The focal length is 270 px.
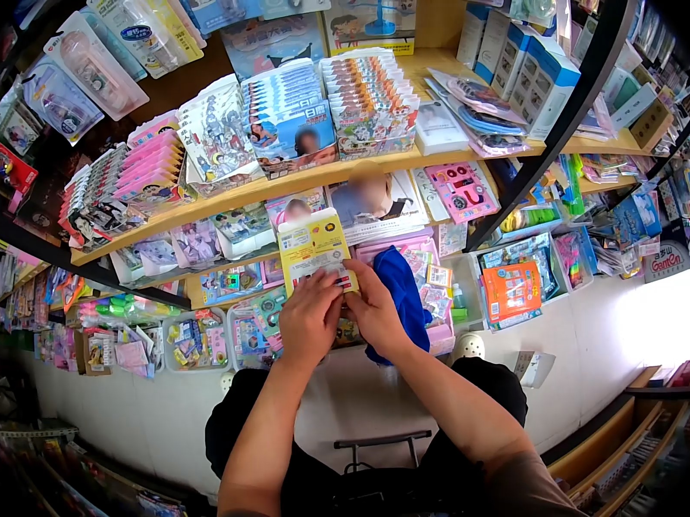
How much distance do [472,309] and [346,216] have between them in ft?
1.881

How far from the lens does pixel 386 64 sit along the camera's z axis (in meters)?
0.243

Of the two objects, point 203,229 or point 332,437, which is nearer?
point 203,229

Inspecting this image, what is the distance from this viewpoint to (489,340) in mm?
790

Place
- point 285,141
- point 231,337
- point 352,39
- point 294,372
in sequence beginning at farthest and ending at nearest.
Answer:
point 231,337, point 352,39, point 294,372, point 285,141

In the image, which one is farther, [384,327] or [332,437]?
[332,437]

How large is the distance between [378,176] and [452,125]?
20.3 centimetres

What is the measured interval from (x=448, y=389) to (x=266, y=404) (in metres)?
0.225

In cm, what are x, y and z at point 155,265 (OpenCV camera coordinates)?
(-42.7, 1.6, 48.9)

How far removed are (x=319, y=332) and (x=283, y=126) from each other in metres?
0.236

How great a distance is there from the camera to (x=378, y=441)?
0.679 metres

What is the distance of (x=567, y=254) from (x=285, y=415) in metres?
0.998

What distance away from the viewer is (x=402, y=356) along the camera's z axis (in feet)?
0.988

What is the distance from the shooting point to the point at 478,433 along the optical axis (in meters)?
0.233

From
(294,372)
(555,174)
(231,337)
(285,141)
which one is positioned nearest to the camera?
(285,141)

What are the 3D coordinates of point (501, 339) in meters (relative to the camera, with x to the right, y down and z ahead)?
(0.551, 0.282, 0.783)

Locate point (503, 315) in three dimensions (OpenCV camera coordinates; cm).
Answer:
(46.6, 16.6, 66.9)

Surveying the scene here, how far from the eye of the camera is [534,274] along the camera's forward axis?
683 mm

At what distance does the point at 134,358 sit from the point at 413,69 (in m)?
1.209

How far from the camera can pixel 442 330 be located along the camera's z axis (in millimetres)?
565

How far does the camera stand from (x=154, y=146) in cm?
24.5

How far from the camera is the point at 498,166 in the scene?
51.4cm

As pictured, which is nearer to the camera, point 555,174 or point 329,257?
point 329,257
